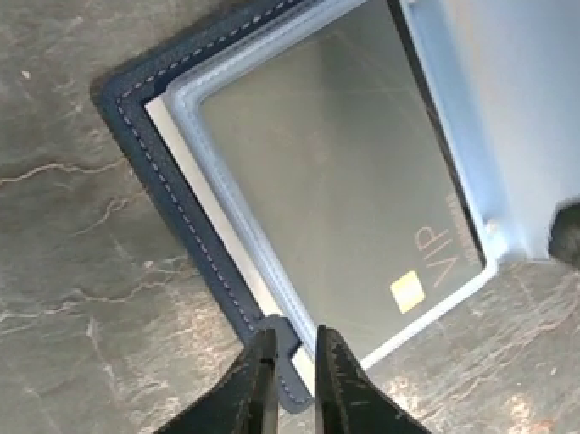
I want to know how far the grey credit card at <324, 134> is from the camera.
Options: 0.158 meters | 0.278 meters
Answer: 0.158 meters
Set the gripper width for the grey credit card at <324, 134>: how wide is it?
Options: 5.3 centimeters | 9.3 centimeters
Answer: 5.3 centimeters
